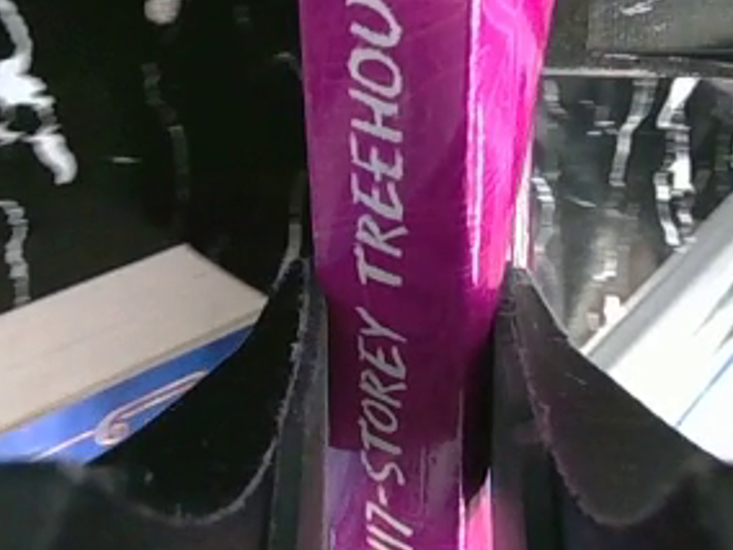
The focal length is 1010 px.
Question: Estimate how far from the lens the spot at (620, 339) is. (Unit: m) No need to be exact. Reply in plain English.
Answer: The camera sees the spot at (620, 339) at a depth of 0.39 m.

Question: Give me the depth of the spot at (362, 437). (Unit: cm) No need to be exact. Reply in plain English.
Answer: Seen from the camera, the spot at (362, 437) lies at a depth of 14 cm.

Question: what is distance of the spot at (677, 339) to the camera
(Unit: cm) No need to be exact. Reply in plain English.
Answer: Measured from the camera, the spot at (677, 339) is 43 cm away.

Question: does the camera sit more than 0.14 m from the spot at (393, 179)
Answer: nope

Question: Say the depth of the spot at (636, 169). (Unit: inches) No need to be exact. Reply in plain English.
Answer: The depth of the spot at (636, 169) is 14 in.

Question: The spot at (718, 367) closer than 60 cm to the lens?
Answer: yep

